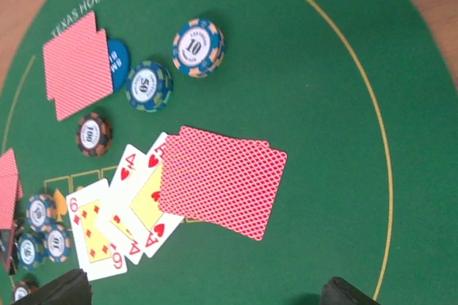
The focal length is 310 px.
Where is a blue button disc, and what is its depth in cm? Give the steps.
Location: (118, 59)
Edge pixels: (117, 39), (122, 84)
Size in the image = √((122 - 117)² + (84 - 39)²) = 45 px
Real size ≈ 4.2 cm
Distance from the camera = focal length · real size / size in the image = 310 · 4.2 / 45 = 28.9 cm
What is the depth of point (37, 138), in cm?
34.5
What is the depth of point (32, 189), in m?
0.35
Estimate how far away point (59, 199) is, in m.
0.32
